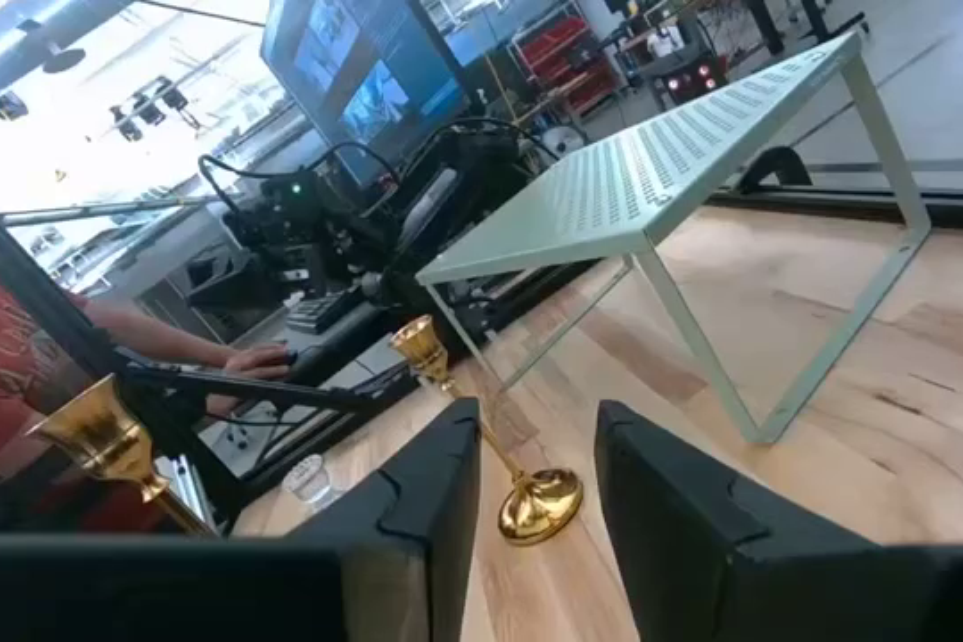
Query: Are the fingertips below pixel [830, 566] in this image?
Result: No.
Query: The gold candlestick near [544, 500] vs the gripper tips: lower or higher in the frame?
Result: In the frame, the gold candlestick near [544, 500] appears lower than the gripper tips.
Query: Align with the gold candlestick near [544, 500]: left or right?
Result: That's right.
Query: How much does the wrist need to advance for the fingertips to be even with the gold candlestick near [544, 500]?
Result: That'd be 239 millimetres.
